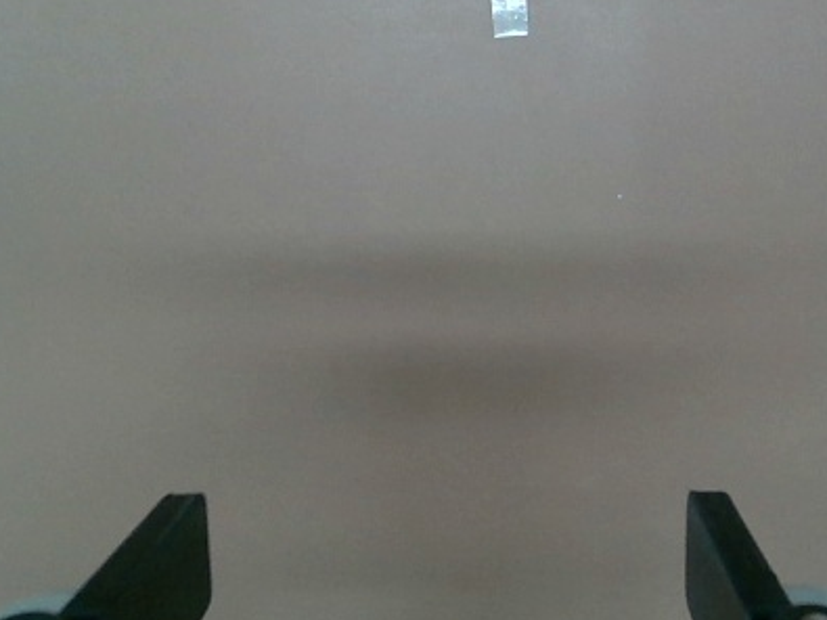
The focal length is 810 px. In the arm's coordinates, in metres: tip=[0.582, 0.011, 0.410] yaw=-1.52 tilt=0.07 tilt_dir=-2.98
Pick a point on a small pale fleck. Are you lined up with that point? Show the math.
Small pale fleck: at (507, 5)
Where the gripper would land: (479, 201)
Gap right in the image: about 0.023 m
Gap up in the image: about 0.136 m
Image right, in the arm's axes = (cos(yaw), sin(yaw)) = (cos(-1.52), sin(-1.52)) = (0.051, -0.999)
Image up, in the arm's axes = (-sin(yaw), cos(yaw)) = (0.999, 0.051)
Move = gap right * image right + gap up * image up = 0.023 * (0.051, -0.999) + 0.136 * (0.999, 0.051) = (0.137, -0.016) m
New position = tip + move = (0.582, 0.011) + (0.137, -0.016) = (0.719, -0.005) m
Distance to move = sqrt(0.137^2 + (-0.016)^2) = 0.138 m
Lined up (within 0.02 m)? 0.138 >= 0.02, so no
